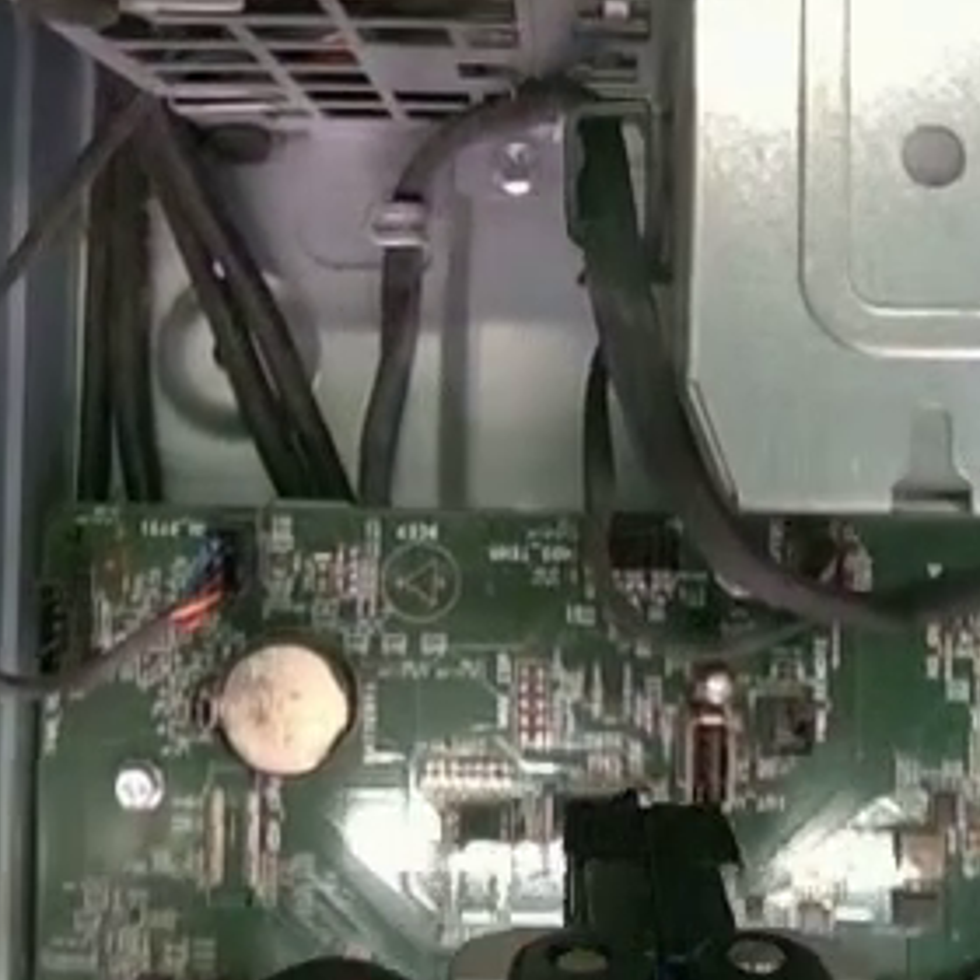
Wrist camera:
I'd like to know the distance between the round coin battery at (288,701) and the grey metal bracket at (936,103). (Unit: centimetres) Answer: 13.6 centimetres
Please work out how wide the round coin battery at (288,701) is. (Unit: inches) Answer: 0.8 inches
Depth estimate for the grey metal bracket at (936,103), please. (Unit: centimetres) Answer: 14.0 centimetres
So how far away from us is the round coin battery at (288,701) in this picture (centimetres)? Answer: 21.4 centimetres
